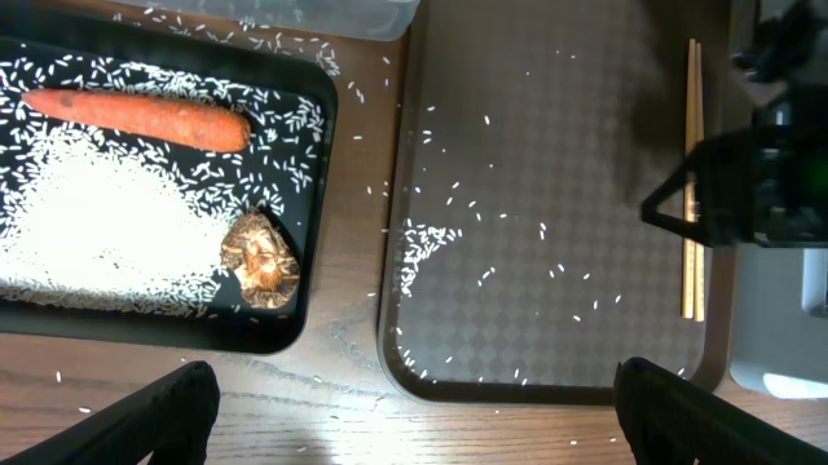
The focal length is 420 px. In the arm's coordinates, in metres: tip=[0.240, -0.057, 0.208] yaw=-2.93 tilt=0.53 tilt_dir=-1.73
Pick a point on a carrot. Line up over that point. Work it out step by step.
Carrot: pixel (208, 128)
Where the gripper would land: (352, 288)
Gap right in the image ≈ -0.093 m
Gap up in the image ≈ 0.104 m
Image right, in the arm's axes = (cos(yaw), sin(yaw)) = (cos(-2.93), sin(-2.93)) = (-0.978, -0.210)
Image up, in the arm's axes = (-sin(yaw), cos(yaw)) = (0.210, -0.978)
Move = gap right × image right + gap up × image up = -0.093 × (-0.978, -0.210) + 0.104 × (0.210, -0.978) = (0.113, -0.082) m
Target = tip + move = (0.240, -0.057) + (0.113, -0.082) = (0.353, -0.139) m
Distance to move = √(0.113² + (-0.082)²) = 0.140 m
Lined up to begin with (within 0.02 m)? 0.140 ≥ 0.02, so no
